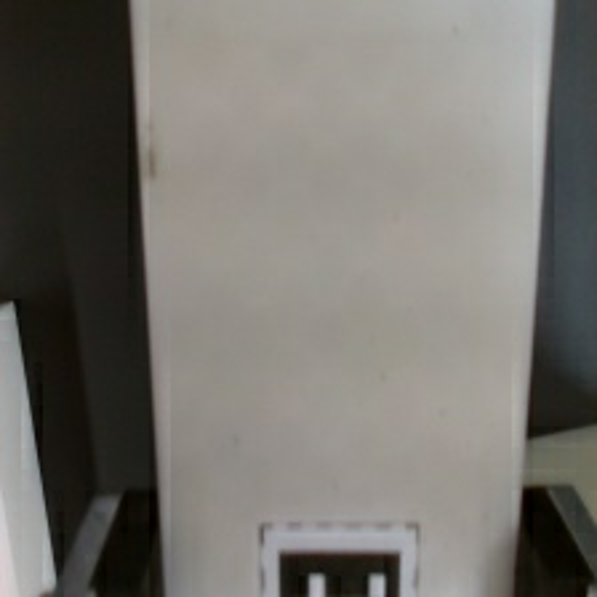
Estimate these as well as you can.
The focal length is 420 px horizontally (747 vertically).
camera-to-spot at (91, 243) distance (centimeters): 23.7
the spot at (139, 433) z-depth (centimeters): 25.1
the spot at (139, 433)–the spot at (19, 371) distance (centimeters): 7.1
